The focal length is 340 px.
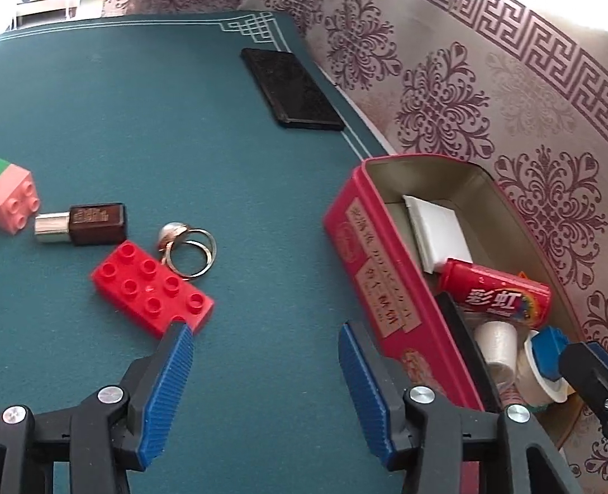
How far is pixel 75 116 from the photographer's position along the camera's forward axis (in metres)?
0.238

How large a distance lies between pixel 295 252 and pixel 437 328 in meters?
0.110

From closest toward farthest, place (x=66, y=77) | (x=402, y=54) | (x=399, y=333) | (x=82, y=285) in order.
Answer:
(x=82, y=285) < (x=399, y=333) < (x=66, y=77) < (x=402, y=54)

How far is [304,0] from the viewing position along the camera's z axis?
0.435m

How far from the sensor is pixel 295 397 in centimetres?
18.1

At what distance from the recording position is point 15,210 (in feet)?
0.504

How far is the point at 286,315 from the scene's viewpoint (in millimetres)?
209

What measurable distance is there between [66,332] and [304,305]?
14.6 cm

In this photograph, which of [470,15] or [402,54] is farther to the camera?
[402,54]

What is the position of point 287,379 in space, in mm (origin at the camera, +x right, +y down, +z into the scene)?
(-8, 75, 186)

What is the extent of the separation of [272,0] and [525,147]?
438 millimetres

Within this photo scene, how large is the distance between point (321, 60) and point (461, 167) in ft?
0.883

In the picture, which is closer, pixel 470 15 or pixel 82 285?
pixel 82 285

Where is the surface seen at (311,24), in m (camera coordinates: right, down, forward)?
(0.020, -0.330, 0.434)

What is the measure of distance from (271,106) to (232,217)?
15.3 centimetres

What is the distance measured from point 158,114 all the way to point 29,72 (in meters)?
0.182

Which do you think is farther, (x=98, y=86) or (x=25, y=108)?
(x=98, y=86)

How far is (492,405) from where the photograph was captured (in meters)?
0.164

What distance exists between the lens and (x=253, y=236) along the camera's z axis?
23.4cm

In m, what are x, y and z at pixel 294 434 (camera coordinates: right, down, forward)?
(-0.003, 0.102, 0.168)

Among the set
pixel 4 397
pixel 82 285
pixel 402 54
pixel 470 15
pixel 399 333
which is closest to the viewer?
pixel 4 397

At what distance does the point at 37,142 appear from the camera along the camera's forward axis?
0.208 m

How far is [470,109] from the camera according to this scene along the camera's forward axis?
28.1 centimetres
